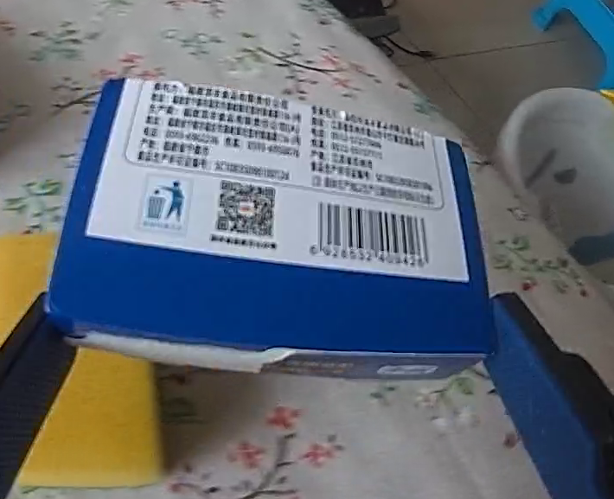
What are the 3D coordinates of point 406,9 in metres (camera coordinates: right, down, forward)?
(0.196, -0.447, 0.926)

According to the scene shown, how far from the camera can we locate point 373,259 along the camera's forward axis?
0.357 ft

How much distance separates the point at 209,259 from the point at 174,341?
1.7 cm

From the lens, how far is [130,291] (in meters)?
0.093

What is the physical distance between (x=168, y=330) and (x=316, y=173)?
1.81 inches

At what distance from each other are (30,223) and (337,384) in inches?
5.46

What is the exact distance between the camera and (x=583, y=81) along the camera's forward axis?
3.042 ft

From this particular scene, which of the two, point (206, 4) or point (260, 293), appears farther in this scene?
point (206, 4)

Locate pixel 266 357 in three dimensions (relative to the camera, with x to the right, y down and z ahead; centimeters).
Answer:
(-0.7, 2.1, 9.9)

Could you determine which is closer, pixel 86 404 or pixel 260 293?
pixel 260 293

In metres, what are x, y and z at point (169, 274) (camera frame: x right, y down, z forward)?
(-0.025, 0.005, 0.096)

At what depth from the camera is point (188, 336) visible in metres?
0.093

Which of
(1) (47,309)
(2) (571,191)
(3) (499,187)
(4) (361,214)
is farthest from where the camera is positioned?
(2) (571,191)

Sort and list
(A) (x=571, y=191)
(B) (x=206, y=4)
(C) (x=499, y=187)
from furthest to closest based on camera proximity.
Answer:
(A) (x=571, y=191) → (B) (x=206, y=4) → (C) (x=499, y=187)

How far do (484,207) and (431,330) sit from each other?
0.164 m

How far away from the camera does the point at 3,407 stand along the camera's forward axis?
0.254ft

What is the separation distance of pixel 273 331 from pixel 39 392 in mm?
46

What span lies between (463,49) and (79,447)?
0.927 metres

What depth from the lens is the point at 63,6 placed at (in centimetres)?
27.7

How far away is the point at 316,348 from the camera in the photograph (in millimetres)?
98

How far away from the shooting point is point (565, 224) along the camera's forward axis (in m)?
0.448

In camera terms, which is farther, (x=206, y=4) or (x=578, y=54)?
(x=578, y=54)

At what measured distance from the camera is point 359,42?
0.308 meters
